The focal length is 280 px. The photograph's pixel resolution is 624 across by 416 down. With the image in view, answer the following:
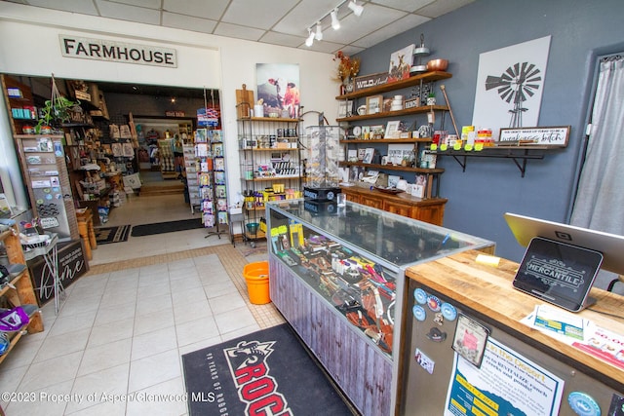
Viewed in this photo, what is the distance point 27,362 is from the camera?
7.36 ft

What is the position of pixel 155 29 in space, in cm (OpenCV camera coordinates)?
(-225, -256, 406)

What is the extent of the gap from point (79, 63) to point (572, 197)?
238 inches

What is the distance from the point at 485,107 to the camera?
3234mm

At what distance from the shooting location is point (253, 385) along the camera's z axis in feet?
6.57

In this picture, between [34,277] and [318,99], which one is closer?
[34,277]

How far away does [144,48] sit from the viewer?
4.15 metres

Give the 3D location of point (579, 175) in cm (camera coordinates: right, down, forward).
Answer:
(246, -30, 260)

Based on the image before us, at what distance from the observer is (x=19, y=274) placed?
240cm

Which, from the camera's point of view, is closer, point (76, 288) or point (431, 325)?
point (431, 325)

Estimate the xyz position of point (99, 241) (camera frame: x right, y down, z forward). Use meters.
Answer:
(-3.94, 0.62, 5.25)

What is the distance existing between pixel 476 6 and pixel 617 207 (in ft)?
8.48

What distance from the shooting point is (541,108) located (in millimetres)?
2771

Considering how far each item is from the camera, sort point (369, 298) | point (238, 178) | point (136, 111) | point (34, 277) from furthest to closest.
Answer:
point (136, 111), point (238, 178), point (34, 277), point (369, 298)

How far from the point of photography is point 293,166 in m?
5.20

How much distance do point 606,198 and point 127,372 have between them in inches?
164

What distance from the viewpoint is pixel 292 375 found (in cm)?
208

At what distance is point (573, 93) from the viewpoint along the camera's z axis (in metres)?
2.56

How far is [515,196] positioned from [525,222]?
2333 mm

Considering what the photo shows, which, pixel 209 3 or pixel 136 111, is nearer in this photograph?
pixel 209 3

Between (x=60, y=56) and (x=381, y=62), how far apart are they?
4597mm

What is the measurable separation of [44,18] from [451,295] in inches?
209

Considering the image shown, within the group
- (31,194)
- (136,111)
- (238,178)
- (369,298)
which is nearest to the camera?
(369,298)
